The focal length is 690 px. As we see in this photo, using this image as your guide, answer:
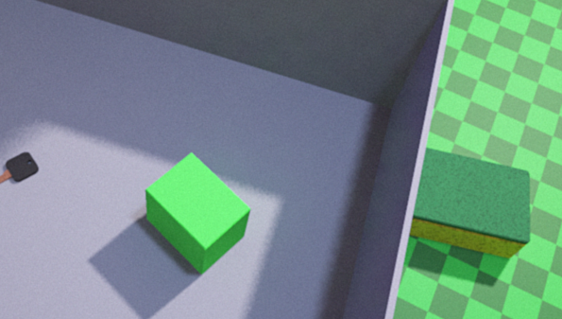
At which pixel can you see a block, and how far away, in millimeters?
[196, 212], 548 millimeters

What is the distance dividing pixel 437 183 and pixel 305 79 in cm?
17.0

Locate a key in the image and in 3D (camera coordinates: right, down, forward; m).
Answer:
(17, 169), at (-0.237, 0.010, 0.603)

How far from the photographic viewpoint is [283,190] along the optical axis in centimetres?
63.5

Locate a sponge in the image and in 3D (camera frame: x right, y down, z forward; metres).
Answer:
[472, 203], at (0.167, 0.039, 0.615)

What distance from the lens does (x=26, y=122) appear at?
2.071 ft

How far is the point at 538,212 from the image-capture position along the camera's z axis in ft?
2.19

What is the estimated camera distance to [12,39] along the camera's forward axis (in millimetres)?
675

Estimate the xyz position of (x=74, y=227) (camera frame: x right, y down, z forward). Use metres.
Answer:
(-0.180, 0.059, 0.588)

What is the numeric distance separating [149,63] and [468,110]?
0.33 meters

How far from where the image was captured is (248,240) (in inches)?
23.86

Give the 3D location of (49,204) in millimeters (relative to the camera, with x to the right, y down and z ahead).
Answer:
(-204, 40, 595)

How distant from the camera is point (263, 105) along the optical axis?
679mm

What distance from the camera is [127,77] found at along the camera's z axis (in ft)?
2.21

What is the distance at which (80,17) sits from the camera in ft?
2.30
